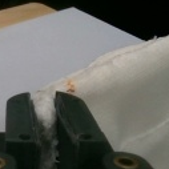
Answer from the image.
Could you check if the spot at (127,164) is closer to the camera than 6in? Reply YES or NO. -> YES
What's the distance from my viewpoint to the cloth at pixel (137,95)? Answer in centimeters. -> Approx. 13.2cm
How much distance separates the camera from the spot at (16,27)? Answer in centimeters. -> Approx. 51.9cm
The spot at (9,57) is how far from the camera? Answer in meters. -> Approx. 0.426m
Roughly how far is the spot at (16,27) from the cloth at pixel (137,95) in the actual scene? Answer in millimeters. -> Approx. 427mm
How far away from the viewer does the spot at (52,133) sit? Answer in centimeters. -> Approx. 9.3cm
